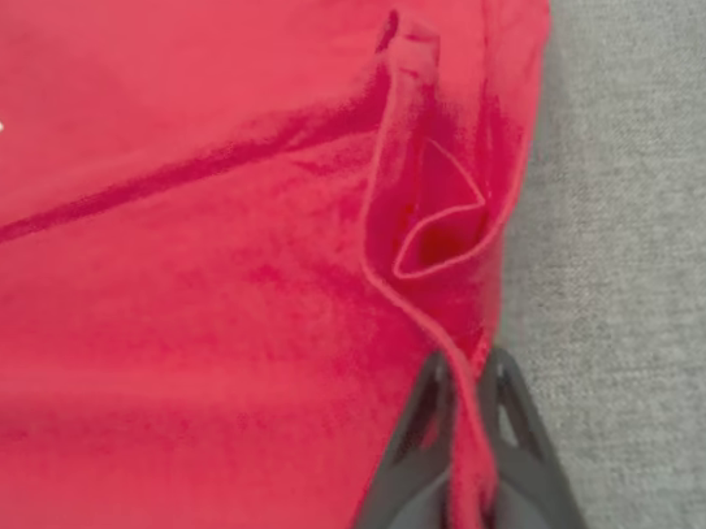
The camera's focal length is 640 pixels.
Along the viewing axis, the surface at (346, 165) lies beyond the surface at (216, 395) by 0.9 in.
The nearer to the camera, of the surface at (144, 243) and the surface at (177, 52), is the surface at (144, 243).
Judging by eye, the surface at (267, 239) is 5.2 in from the camera.
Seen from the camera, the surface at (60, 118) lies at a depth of 6.8 in.
